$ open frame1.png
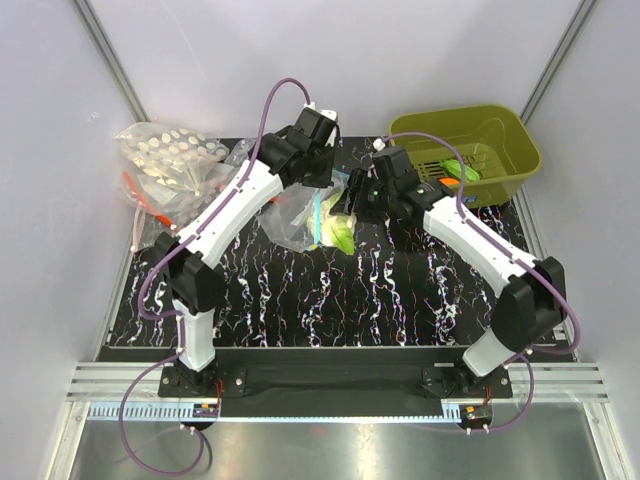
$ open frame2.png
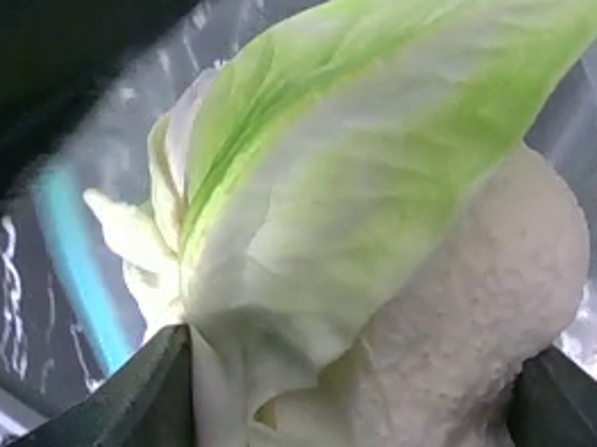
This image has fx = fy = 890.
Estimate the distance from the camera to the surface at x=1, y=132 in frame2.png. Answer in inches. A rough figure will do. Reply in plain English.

6 in or so.

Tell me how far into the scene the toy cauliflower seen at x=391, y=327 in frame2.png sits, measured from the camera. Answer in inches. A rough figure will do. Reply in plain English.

The camera is 5 in from the toy cauliflower seen at x=391, y=327 in frame2.png.

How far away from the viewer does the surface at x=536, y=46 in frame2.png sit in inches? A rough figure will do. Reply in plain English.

About 5 in from the camera.

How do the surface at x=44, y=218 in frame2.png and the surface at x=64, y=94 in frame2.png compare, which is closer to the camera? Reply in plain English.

Closer: the surface at x=64, y=94 in frame2.png

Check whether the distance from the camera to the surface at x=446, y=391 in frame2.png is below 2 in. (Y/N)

N.

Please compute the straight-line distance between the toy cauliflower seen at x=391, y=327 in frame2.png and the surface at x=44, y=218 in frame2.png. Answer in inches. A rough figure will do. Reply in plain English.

I get 21 in.

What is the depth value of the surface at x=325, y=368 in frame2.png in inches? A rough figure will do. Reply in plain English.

Approximately 5 in.

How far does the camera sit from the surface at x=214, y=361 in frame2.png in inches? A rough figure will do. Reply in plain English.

It's roughly 5 in from the lens.

